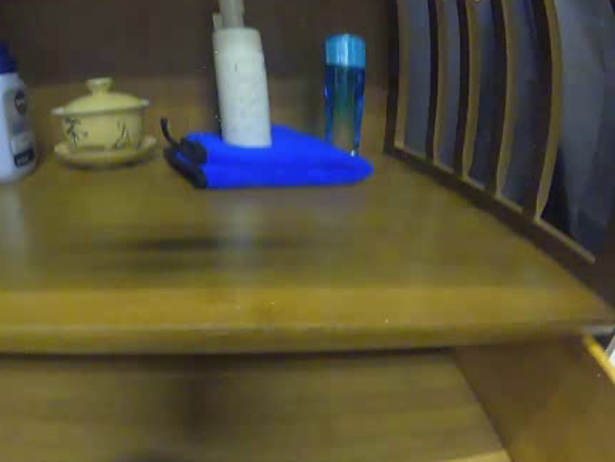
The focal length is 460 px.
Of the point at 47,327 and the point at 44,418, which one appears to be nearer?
the point at 47,327

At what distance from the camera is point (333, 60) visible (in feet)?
1.270

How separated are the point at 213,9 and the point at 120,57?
4.46 inches

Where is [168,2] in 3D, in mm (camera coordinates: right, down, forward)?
(-109, -275, 411)

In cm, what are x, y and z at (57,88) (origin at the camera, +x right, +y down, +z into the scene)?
(-23.3, -18.0, 41.0)

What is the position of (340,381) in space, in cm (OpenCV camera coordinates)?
(2.6, 11.3, 30.2)

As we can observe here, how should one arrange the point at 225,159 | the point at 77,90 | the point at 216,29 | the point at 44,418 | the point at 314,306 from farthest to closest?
the point at 77,90 > the point at 216,29 > the point at 225,159 > the point at 44,418 > the point at 314,306

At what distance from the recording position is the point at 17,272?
0.186 m

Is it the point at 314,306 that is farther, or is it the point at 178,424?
the point at 178,424

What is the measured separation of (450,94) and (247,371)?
32.9 centimetres

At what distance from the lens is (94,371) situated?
0.266 meters

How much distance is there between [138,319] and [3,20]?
42.3 cm

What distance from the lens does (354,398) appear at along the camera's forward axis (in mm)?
289

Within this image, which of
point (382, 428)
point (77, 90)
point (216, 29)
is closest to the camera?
point (382, 428)

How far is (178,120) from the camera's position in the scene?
1.508 feet

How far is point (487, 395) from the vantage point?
0.993ft

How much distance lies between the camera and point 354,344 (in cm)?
18.6

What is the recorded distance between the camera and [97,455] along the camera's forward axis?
0.670 feet

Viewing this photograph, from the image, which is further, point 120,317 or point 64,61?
point 64,61

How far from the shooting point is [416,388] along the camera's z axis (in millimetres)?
311

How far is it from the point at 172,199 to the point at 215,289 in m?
0.126

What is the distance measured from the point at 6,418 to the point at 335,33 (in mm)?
508
